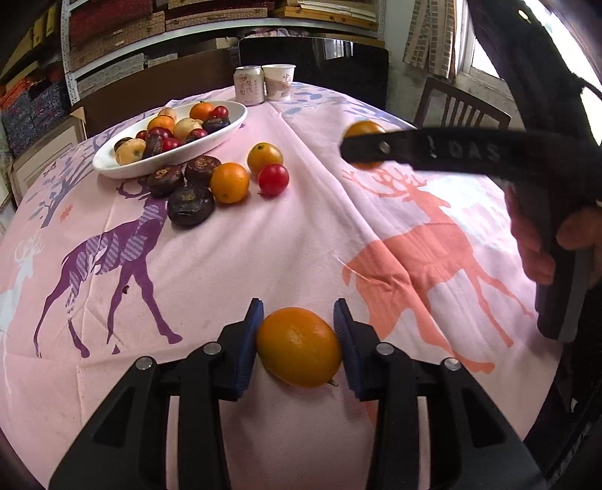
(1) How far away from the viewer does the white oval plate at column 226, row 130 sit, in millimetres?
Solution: The camera is 242 millimetres from the white oval plate at column 226, row 130.
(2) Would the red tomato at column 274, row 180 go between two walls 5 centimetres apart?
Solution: yes
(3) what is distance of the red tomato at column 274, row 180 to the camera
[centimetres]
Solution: It's roughly 19.7 centimetres from the lens.
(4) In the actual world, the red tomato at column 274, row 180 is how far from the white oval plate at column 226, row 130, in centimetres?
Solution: About 11.2 centimetres, straight-line.
